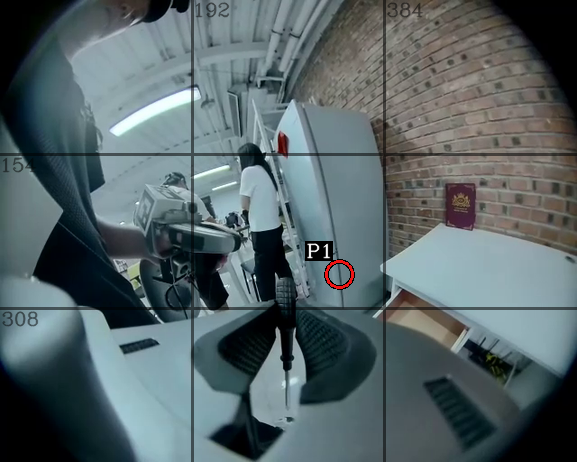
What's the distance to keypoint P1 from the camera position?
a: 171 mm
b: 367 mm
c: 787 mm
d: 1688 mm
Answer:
c
